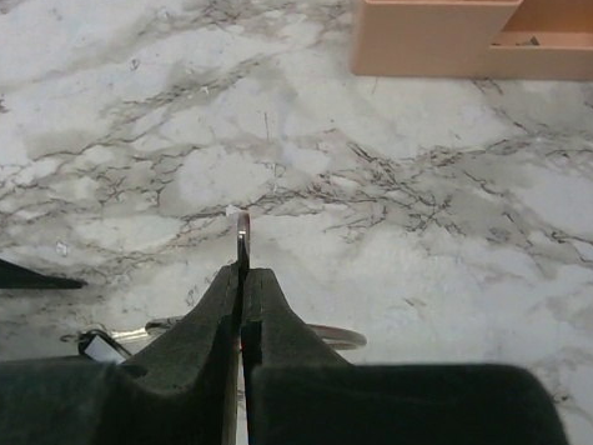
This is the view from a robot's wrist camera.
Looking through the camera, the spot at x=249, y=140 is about 0.345 metres away.
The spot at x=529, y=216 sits 0.332 metres from the camera.
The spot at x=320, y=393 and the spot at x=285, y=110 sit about 0.327 metres from each other.
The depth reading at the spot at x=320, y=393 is 0.033 metres.
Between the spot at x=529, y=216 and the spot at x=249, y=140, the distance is 0.195 metres.
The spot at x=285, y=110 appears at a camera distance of 0.347 metres.
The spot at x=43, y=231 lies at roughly 0.338 metres from the camera.
